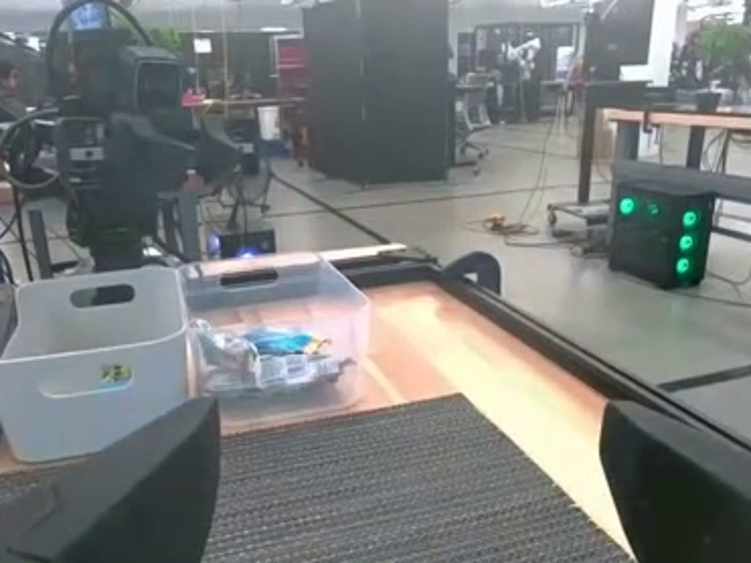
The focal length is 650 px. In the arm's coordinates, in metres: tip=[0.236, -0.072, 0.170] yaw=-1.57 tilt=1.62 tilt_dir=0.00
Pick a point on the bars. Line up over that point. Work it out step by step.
Bars: at (270, 353)
Going straight down, the gripper lands: below the picture
Gap right in the picture ≈ -0.087 m
Gap up in the picture ≈ 0.381 m
Picture right, in the arm's axes = (cos(yaw), sin(yaw)) = (cos(-1.57), sin(-1.57)) = (0.001, -1.000)
Picture up, in the arm's axes = (-sin(yaw), cos(yaw)) = (1.000, 0.001)
Move = gap right * picture right + gap up * picture up = -0.087 * (0.001, -1.000) + 0.381 * (1.000, 0.001) = (0.381, 0.087) m
Target = tip + move = (0.236, -0.072) + (0.381, 0.087) = (0.617, 0.015) m
Length of the move = sqrt(0.381^2 + 0.087^2) = 0.391 m
Lined up before moving (within 0.02 m)? 0.391 >= 0.02, so no
